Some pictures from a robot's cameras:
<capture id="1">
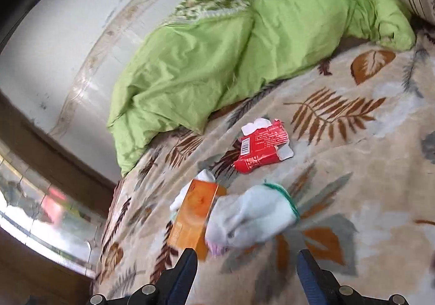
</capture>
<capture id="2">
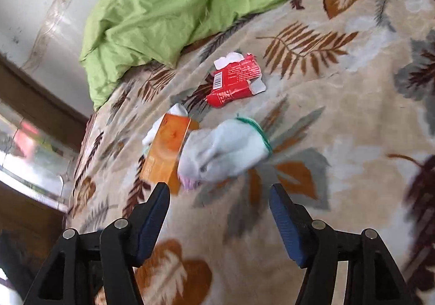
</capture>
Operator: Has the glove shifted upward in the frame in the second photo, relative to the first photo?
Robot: Yes.
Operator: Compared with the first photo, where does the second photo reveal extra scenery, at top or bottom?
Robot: Bottom.
